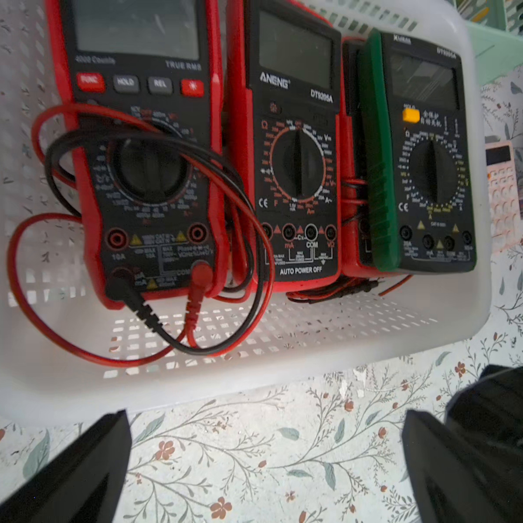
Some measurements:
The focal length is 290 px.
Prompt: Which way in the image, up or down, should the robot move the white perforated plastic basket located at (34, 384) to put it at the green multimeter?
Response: Up

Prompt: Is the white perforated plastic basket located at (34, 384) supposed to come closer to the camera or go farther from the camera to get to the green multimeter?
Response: Farther

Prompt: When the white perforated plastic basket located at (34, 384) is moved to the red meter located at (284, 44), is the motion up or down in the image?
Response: Up

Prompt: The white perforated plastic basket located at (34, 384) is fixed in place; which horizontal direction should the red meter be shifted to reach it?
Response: Left

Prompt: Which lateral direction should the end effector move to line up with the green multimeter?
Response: Right

